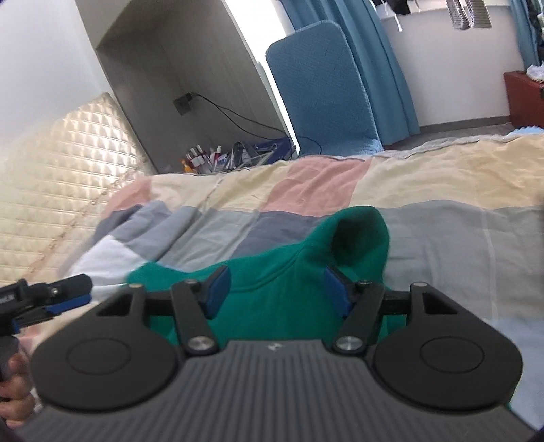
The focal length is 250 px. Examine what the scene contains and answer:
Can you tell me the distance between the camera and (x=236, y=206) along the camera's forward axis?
18.85 inches

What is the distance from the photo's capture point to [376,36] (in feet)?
4.72

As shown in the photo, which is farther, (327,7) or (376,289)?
(327,7)

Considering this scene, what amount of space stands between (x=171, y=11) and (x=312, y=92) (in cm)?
83.3

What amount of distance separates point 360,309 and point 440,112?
234.0 centimetres

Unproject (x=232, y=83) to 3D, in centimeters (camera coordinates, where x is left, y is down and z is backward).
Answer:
(23.9, -71.3, -122.2)

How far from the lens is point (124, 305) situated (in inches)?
2.96

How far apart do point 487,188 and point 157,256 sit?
1.720 ft

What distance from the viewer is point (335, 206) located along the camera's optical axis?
349mm

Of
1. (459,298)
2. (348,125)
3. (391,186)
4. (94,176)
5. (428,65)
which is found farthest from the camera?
(428,65)

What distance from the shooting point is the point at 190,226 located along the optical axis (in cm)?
49.5

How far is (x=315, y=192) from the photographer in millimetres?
412

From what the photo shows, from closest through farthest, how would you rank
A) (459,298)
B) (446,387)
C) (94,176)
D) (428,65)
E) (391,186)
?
1. (446,387)
2. (459,298)
3. (391,186)
4. (94,176)
5. (428,65)

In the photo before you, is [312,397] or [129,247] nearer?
[312,397]

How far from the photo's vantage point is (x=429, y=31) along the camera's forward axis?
132.2cm

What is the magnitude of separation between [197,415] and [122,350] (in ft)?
0.09

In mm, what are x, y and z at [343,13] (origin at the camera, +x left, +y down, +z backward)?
(-497, -1515, -1391)

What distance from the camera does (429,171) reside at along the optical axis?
0.993 ft

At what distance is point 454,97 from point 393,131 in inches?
26.94

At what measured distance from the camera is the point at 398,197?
297 mm

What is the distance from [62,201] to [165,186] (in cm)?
49.5

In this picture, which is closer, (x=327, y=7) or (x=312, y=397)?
(x=312, y=397)

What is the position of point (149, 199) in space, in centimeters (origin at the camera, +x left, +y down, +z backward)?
(30.8, -4.0, -55.6)
